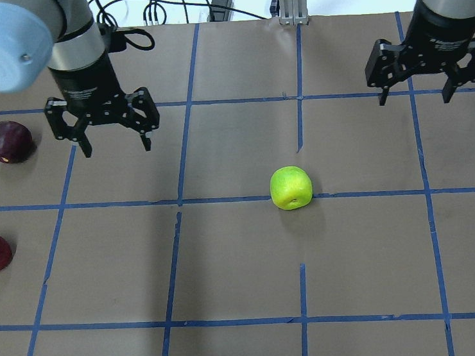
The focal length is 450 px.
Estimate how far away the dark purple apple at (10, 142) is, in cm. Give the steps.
Actual span ≈ 8.2 cm
Edge pixels: (10, 122), (10, 162)
Span in pixels = 162 − 122 = 40 px
Depth = focal length × actual span / span in pixels = 450 × 8.2 / 40 = 92.2 cm
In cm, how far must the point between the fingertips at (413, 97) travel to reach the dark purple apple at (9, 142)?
78.7
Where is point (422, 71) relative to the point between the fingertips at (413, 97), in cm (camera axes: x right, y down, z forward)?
-0.6, -1.8, -6.8
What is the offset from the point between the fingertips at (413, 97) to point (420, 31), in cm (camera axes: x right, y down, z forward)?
-3.0, -4.1, -14.1
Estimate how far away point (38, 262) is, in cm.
86.3
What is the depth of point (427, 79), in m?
0.982
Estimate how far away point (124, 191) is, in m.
0.910
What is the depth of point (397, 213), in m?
0.860
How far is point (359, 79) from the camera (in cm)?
99.1
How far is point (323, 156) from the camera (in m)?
0.914
